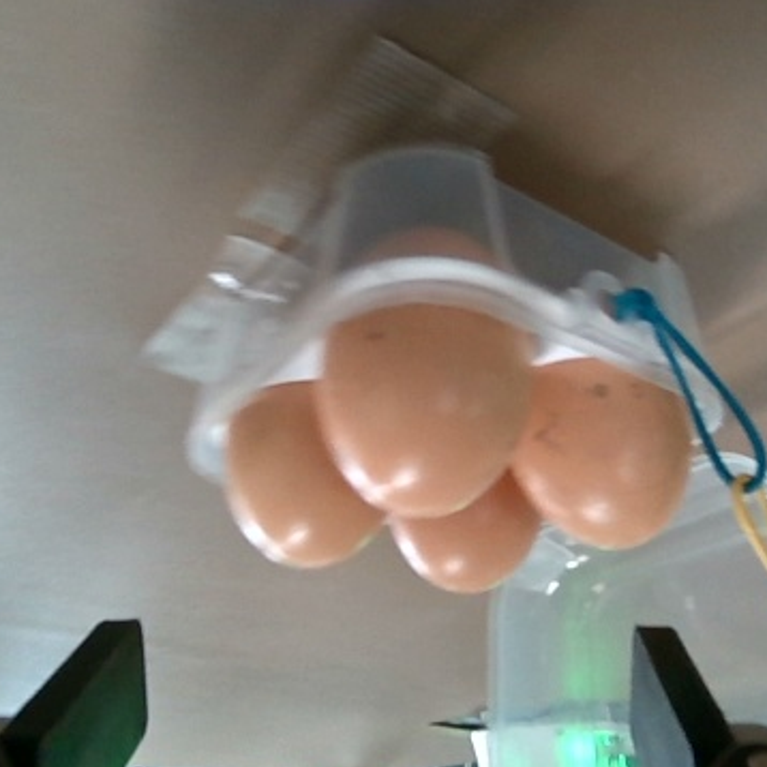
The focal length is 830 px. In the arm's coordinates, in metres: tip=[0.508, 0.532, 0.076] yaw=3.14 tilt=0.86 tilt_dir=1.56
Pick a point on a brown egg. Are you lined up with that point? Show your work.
Brown egg: pixel (605, 455)
Where the gripper would land if lowered straight down: (407, 297)
Offset right in the image ≈ 0.043 m
Offset up in the image ≈ 0.012 m, after correcting for the viewing angle (in raw pixels, the point is below the landing spot)
Image right, in the arm's axes = (cos(yaw), sin(yaw)) = (cos(3.14), sin(3.14)) = (-1.000, 0.002)
Image up, in the arm's axes = (-sin(yaw), cos(yaw)) = (-0.002, -1.000)
Move = offset right × image right + offset up × image up = 0.043 × (-1.000, 0.002) + 0.012 × (-0.002, -1.000) = (-0.043, -0.012) m
Target = tip + move = (0.508, 0.532) + (-0.043, -0.012) = (0.465, 0.520) m
Distance to move = √((-0.043)² + (-0.012)²) = 0.045 m
Lined up (within 0.02 m)? 0.045 ≥ 0.02, so no
